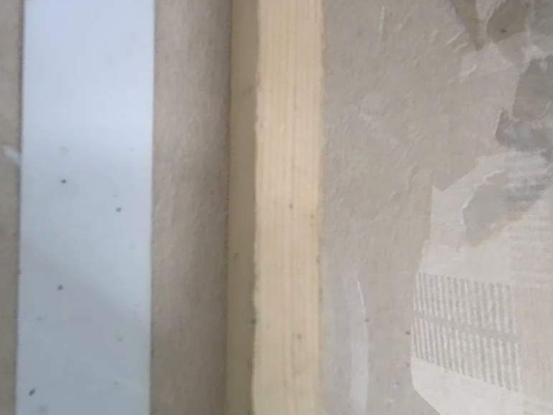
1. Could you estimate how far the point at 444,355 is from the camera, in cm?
12.3
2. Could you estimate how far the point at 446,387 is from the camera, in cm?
12.2
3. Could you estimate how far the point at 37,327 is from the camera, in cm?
9.1
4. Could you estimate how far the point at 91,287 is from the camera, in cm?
9.5
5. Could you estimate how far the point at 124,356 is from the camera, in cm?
9.6
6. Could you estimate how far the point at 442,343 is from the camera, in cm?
12.3
